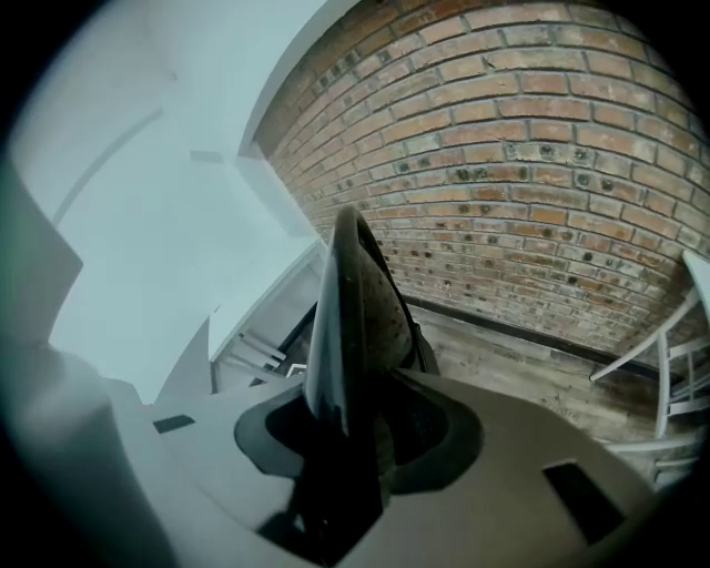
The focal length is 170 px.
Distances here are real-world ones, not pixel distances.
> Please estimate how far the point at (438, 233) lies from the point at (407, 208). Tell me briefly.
Somewhere around 16.2 cm.
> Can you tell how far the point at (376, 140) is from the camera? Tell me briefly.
Roughly 46.0 cm from the viewpoint.
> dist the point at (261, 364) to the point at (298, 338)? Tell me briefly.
Around 40.8 cm.
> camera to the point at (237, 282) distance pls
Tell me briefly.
Estimated at 99.4 cm.
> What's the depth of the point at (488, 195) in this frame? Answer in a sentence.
I'd say 38.8 cm.
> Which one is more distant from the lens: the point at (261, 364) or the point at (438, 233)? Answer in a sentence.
The point at (261, 364) is farther.
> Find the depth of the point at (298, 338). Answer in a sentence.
That's 147.6 cm.
